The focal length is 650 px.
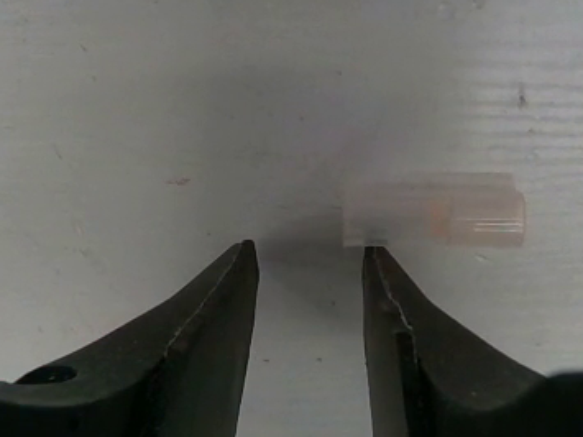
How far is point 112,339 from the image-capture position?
0.093 m

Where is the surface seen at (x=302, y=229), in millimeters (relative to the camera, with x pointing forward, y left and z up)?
(151, -3, -2)

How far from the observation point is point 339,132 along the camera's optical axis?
0.457 ft

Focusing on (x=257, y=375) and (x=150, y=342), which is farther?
(x=257, y=375)

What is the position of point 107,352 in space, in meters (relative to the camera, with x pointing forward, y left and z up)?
(0.087, 0.024, -0.018)

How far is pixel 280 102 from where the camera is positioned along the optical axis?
5.44 inches

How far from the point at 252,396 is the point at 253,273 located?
4.6 centimetres

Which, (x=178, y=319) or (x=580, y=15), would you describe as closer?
(x=178, y=319)

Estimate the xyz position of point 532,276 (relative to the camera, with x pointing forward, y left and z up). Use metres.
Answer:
(0.147, -0.056, -0.014)

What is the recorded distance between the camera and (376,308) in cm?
11.5

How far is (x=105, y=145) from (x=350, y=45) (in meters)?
0.061

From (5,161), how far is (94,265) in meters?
0.032

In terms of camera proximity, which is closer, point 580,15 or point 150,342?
point 150,342

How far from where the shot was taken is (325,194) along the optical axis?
146mm

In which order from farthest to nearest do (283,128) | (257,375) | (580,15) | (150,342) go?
(257,375)
(283,128)
(580,15)
(150,342)

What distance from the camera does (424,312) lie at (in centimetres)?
10.1

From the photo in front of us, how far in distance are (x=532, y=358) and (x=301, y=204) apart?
0.069 m

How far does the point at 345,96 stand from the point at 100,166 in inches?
2.34

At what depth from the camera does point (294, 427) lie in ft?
0.584

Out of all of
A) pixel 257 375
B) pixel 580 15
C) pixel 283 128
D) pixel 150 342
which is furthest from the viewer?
pixel 257 375

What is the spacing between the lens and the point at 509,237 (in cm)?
14.4

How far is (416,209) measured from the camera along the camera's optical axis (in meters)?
0.144

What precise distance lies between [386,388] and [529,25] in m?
0.077
